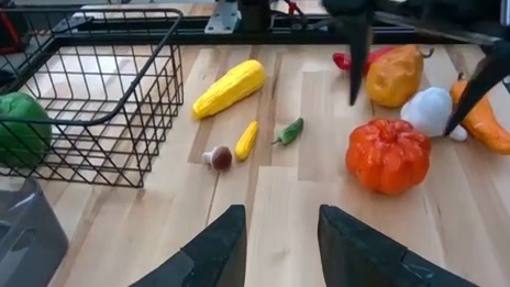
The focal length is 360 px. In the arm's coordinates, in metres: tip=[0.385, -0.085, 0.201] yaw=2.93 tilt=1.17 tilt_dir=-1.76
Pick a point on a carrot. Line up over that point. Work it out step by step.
Carrot: pixel (480, 122)
Spot straight below the gripper: below the picture
Offset right in the picture ~ 0.238 m
Offset up in the picture ~ 0.248 m
Picture right, in the arm's axes = (cos(yaw), sin(yaw)) = (cos(2.93), sin(2.93)) = (-0.978, 0.210)
Picture up, in the arm's axes = (-sin(yaw), cos(yaw)) = (-0.210, -0.978)
Move = offset right * picture right + offset up * picture up = 0.238 * (-0.978, 0.210) + 0.248 * (-0.210, -0.978) = (-0.285, -0.193) m
New position = tip + move = (0.385, -0.085) + (-0.285, -0.193) = (0.100, -0.278) m
Length of the move = sqrt((-0.285)**2 + (-0.193)**2) = 0.344 m
Lined up before the move (within 0.02 m)? 0.344 >= 0.02, so no
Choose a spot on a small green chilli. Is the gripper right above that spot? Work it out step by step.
Small green chilli: pixel (292, 131)
Spot straight below the gripper: below the picture
Offset right in the picture ~ 0.032 m
Offset up in the picture ~ 0.269 m
Picture right, in the arm's axes = (cos(yaw), sin(yaw)) = (cos(2.93), sin(2.93)) = (-0.978, 0.210)
Picture up, in the arm's axes = (-sin(yaw), cos(yaw)) = (-0.210, -0.978)
Move = offset right * picture right + offset up * picture up = 0.032 * (-0.978, 0.210) + 0.269 * (-0.210, -0.978) = (-0.088, -0.256) m
New position = tip + move = (0.385, -0.085) + (-0.088, -0.256) = (0.297, -0.341) m
Length of the move = sqrt((-0.088)**2 + (-0.256)**2) = 0.271 m
Lined up (within 0.02 m)? 0.271 >= 0.02, so no
